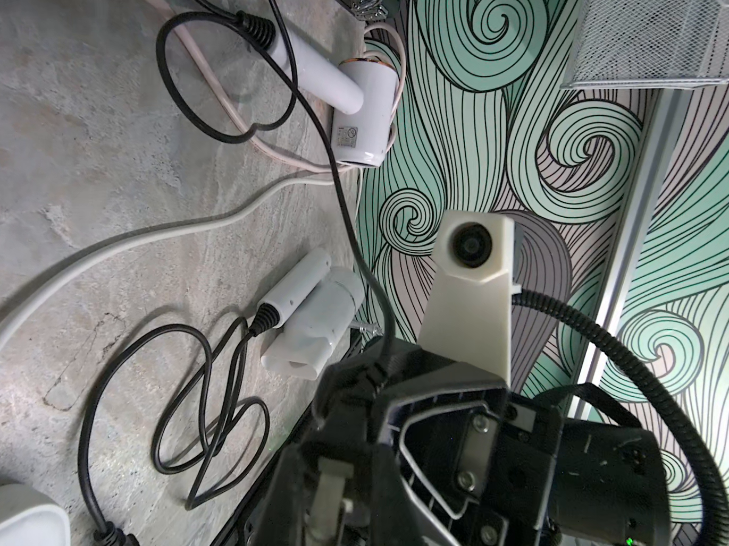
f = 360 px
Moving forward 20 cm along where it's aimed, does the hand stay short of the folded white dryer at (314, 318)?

yes

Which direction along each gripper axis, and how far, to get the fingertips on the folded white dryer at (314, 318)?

left: 2.6 cm / down: 15.2 cm / forward: 26.8 cm

